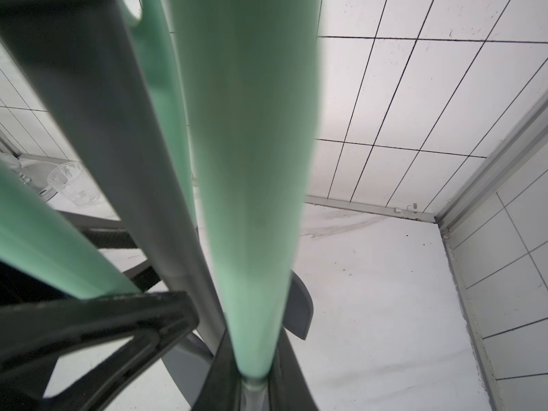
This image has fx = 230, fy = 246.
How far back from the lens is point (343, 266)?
0.443 m
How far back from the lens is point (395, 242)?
0.477 m
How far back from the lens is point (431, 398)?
0.332 m
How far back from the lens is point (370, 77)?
0.363 m
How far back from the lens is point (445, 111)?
0.382 m
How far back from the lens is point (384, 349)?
0.364 m
